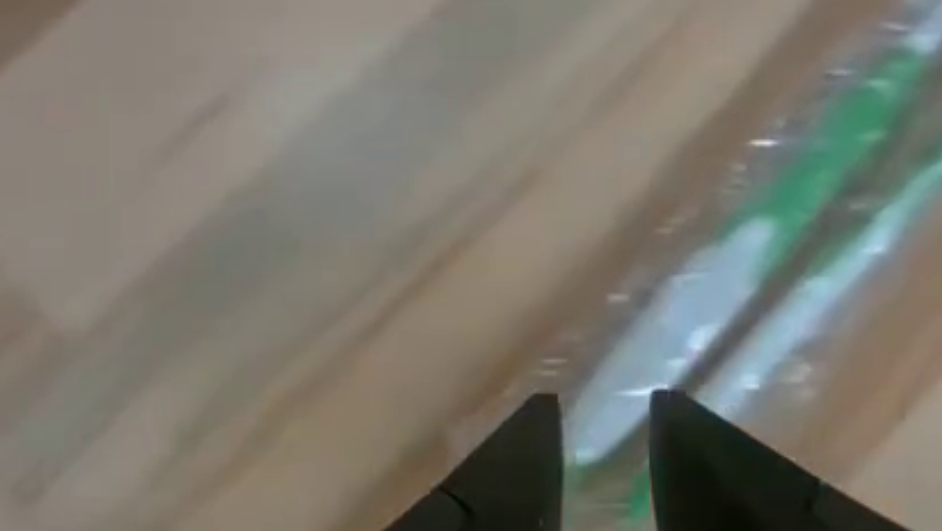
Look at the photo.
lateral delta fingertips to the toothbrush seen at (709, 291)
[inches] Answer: Right 0.9 in
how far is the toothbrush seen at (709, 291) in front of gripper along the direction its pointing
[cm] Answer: 4.4 cm
